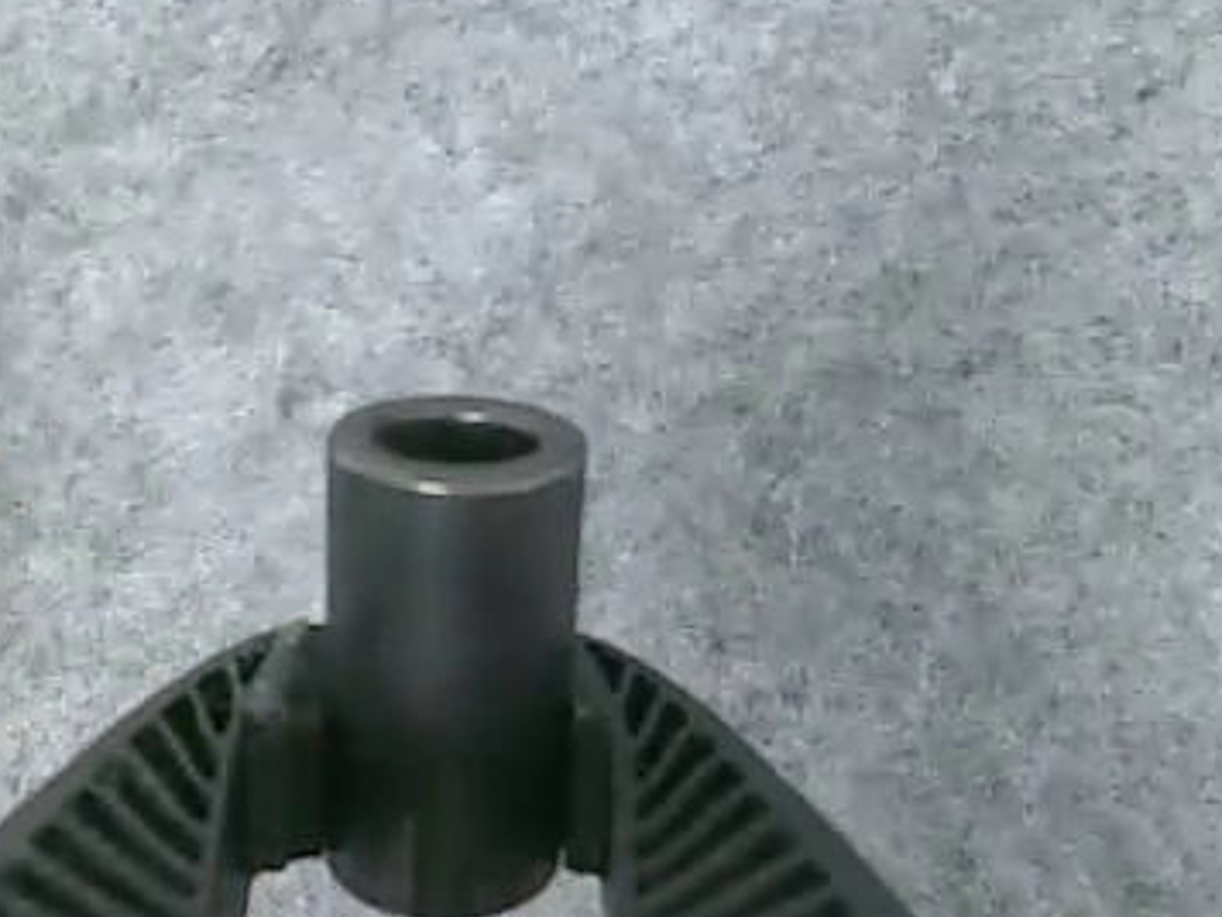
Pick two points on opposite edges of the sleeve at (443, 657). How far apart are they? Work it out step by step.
Actual size ≈ 1.8 cm
Endpoints: (330, 655), (567, 660)
Size in the image = √((567 − 330)² + (660 − 655)²) = 237 px
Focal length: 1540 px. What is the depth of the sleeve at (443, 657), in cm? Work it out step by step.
Distance = focal length × actual size ÷ size in the image = 1540 × 1.8 ÷ 237 = 11.7 cm
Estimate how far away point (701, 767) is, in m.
0.110
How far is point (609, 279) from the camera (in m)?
0.257
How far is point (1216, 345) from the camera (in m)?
0.232
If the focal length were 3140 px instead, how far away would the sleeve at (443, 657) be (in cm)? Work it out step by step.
Distance = focal length × actual size ÷ size in the image = 3140 × 1.8 ÷ 237 = 23.8 cm
